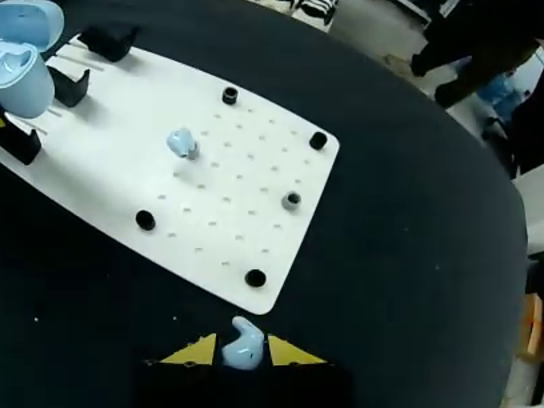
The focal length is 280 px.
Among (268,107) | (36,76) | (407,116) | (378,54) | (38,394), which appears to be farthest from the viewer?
(378,54)

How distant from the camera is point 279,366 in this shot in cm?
8.4

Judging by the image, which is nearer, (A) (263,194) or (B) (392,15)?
(A) (263,194)

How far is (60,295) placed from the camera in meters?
0.147

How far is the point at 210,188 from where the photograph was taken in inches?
7.59

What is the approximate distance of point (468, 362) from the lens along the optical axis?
217 millimetres

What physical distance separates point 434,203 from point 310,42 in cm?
22.9

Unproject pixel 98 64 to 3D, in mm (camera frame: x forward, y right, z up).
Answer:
(205, -158, 138)

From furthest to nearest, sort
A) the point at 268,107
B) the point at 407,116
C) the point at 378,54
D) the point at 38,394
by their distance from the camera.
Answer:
1. the point at 378,54
2. the point at 407,116
3. the point at 268,107
4. the point at 38,394

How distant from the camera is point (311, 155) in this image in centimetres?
22.5

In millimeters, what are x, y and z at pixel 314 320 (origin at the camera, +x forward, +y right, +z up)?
(189, 32, -83)

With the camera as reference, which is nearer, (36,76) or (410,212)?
(36,76)

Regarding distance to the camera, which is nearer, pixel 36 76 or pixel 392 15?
pixel 36 76

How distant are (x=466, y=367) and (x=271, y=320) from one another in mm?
238

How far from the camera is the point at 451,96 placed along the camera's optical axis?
4.374ft

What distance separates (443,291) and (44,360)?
1.143 ft

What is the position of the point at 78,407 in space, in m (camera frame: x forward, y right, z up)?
(0.123, -0.134, -0.141)

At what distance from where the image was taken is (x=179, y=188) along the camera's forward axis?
18.7cm

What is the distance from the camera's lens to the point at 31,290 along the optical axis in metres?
0.140

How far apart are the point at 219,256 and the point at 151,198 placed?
62 mm

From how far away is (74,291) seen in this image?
0.150m

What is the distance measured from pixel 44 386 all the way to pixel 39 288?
7.5cm

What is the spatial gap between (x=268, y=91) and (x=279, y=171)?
8.9 centimetres
